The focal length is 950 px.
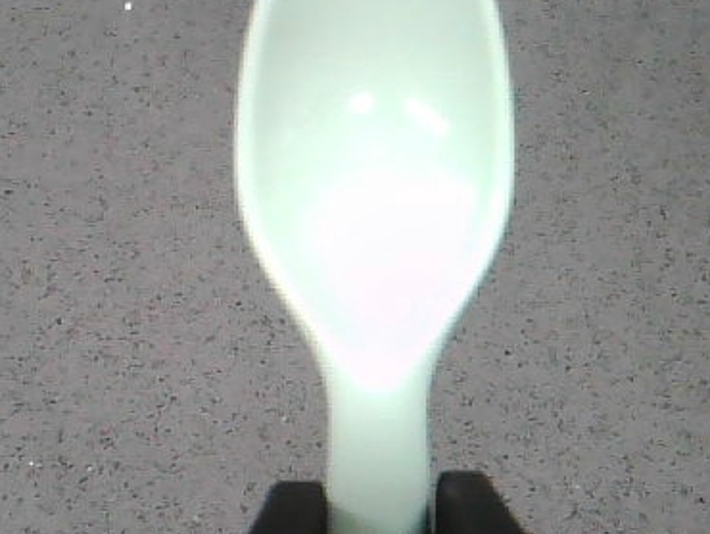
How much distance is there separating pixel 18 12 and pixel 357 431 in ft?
1.833

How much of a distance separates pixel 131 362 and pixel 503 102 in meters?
0.357

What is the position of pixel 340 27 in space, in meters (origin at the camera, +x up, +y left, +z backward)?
(0.037, 0.002, -0.151)

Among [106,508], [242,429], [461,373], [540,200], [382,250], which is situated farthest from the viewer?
[540,200]

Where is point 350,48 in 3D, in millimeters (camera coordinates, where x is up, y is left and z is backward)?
(34, 1, -153)

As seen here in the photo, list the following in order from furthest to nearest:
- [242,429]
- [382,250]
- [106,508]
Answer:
[242,429]
[106,508]
[382,250]

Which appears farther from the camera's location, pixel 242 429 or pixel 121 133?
pixel 121 133

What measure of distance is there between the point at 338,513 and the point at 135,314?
15.00 inches

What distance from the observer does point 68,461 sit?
43.7 centimetres

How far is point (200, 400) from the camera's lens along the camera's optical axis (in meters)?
0.462

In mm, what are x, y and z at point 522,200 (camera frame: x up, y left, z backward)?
(38, -98, -556)

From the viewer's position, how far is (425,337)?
0.135 m

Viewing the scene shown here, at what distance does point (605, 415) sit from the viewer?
478 mm

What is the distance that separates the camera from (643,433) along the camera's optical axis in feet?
1.558

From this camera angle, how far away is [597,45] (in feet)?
2.109

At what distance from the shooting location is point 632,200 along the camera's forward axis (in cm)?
56.6

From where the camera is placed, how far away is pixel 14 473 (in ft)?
1.418

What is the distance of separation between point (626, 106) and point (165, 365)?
337mm

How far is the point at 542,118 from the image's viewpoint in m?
0.598

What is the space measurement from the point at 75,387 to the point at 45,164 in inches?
5.71

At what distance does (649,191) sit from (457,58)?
45.1 centimetres

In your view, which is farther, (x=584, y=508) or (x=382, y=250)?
(x=584, y=508)

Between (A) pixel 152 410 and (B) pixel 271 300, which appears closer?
(A) pixel 152 410
